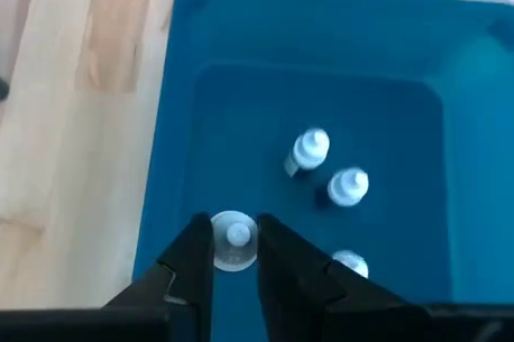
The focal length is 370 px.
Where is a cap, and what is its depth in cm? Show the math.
Location: (233, 224)
Opposite edges: (234, 211), (234, 270)
Size in pixels = 270 - 211 = 59 px
Actual size ≈ 1.9 cm
Depth = focal length · actual size / size in pixels = 370 · 1.9 / 59 = 11.9 cm
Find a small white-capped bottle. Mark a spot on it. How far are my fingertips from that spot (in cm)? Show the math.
Where the fingertips would meet: at (241, 235), depth ≈ 10.9 cm
Small white-capped bottle: at (311, 147), depth ≈ 18.9 cm
Ahead = object depth - fingertip depth = 18.9 - 10.9 = 8.0 cm
Right of the fingertips ≈ 4.4 cm
Down from the fingertips ≈ -3.2 cm
Straight-line distance = √(ahead² + right² + down²) = √(8.0² + 4.4² + (-3.2)²) = 9.7 cm
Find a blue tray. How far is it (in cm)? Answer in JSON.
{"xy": [407, 72], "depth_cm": 23.8}
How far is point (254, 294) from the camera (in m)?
0.209
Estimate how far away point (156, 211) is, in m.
0.181
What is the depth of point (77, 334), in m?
0.034
